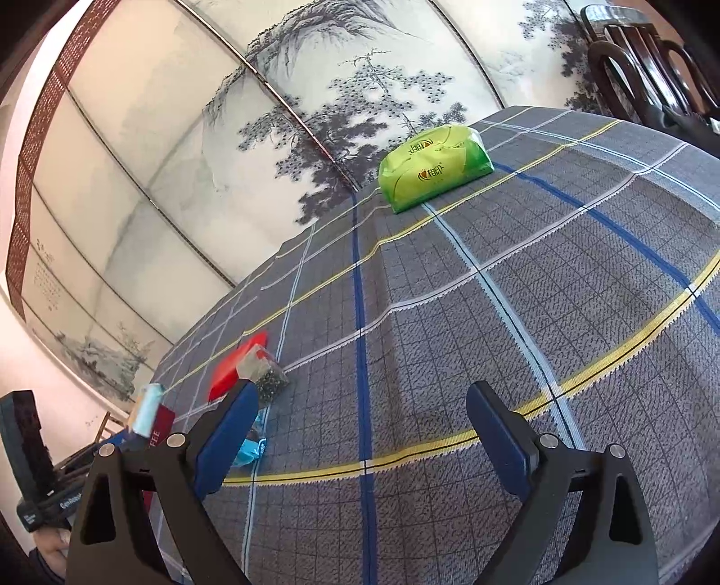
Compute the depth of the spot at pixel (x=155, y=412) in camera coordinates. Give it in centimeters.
18.7 cm
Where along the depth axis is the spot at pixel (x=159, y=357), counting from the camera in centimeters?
112.3 cm
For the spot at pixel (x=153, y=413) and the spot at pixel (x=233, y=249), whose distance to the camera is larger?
the spot at pixel (x=233, y=249)
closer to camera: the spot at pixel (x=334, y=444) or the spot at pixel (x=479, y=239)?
the spot at pixel (x=334, y=444)
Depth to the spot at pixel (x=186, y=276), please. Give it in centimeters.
81.1 cm
